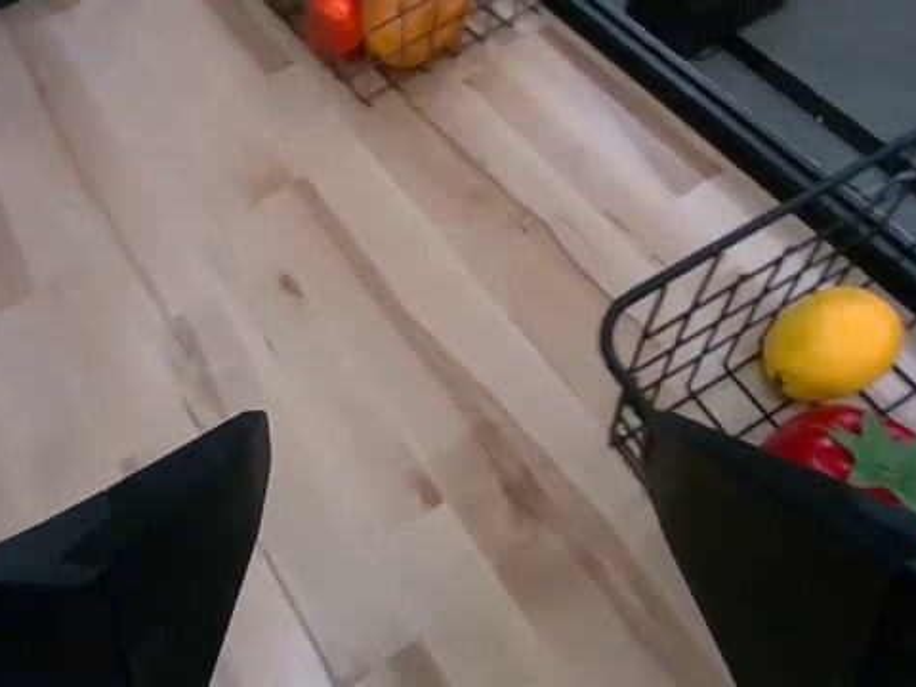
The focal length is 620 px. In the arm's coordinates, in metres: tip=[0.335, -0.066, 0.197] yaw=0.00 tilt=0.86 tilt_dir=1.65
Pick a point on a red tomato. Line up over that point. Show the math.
Red tomato: pixel (846, 441)
Going straight down, the gripper lands at: (473, 588)
Offset right in the image: about 0.151 m
Offset up in the image: about 0.046 m
Image right, in the arm's axes = (cos(yaw), sin(yaw)) = (cos(0.00), sin(0.00)) = (1.000, 0.000)
Image up, in the arm's axes = (-sin(yaw), cos(yaw)) = (0.000, 1.000)
Move = offset right * image right + offset up * image up = 0.151 * (1.000, 0.000) + 0.046 * (0.000, 1.000) = (0.151, 0.046) m
New position = tip + move = (0.335, -0.066) + (0.151, 0.046) = (0.486, -0.020) m
Length of the move = sqrt(0.151^2 + 0.046^2) = 0.158 m
Lined up already (within 0.02 m)? 0.158 >= 0.02, so no
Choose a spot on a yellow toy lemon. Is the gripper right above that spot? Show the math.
Yellow toy lemon: pixel (832, 340)
Going straight down, the gripper lands at: (473, 588)
Offset right in the image: about 0.171 m
Offset up in the image: about 0.100 m
Image right, in the arm's axes = (cos(yaw), sin(yaw)) = (cos(0.00), sin(0.00)) = (1.000, 0.000)
Image up, in the arm's axes = (-sin(yaw), cos(yaw)) = (0.000, 1.000)
Move = offset right * image right + offset up * image up = 0.171 * (1.000, 0.000) + 0.100 * (0.000, 1.000) = (0.171, 0.100) m
New position = tip + move = (0.335, -0.066) + (0.171, 0.100) = (0.506, 0.034) m
Length of the move = sqrt(0.171^2 + 0.100^2) = 0.198 m
Lined up (within 0.02 m)? 0.198 >= 0.02, so no
